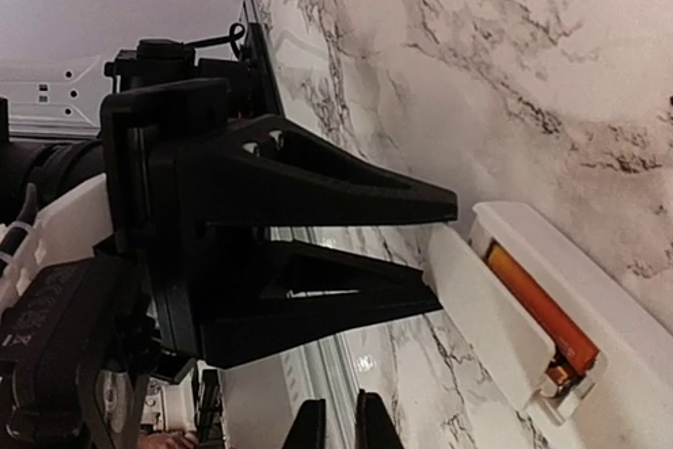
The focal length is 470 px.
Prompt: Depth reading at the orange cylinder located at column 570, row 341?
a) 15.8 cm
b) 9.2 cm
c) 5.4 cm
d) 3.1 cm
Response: b) 9.2 cm

